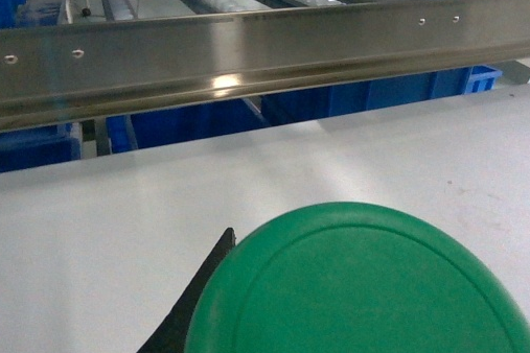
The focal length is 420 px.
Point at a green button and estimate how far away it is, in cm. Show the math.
Pixel: (369, 306)
Edges: (200, 295), (509, 295)
Span in the image = 509 - 200 = 309 px
Real span ≈ 5.5 cm
Distance = focal length * real span / span in the image = 420 * 5.5 / 309 = 7.5 cm
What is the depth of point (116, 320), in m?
0.348
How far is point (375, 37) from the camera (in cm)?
51.8
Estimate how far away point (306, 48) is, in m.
0.491
